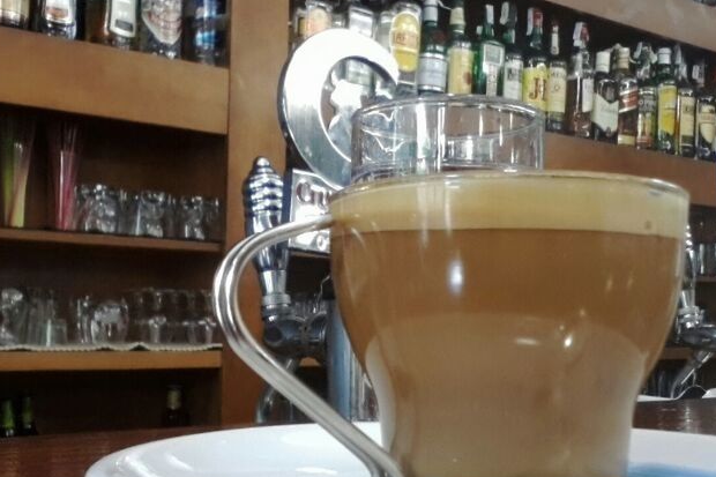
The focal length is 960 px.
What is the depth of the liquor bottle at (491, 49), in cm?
206.8
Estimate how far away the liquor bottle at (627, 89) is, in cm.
232.1
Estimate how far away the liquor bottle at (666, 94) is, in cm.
243.4
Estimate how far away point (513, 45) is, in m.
2.092
